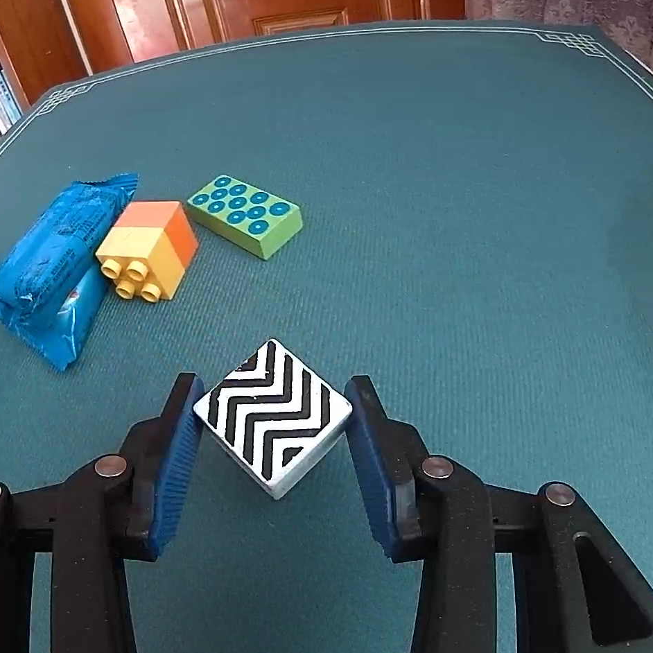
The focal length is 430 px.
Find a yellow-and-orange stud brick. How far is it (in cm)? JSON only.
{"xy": [149, 246], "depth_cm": 18.7}
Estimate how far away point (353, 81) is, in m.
0.326
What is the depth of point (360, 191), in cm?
23.0
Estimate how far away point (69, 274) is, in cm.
18.3
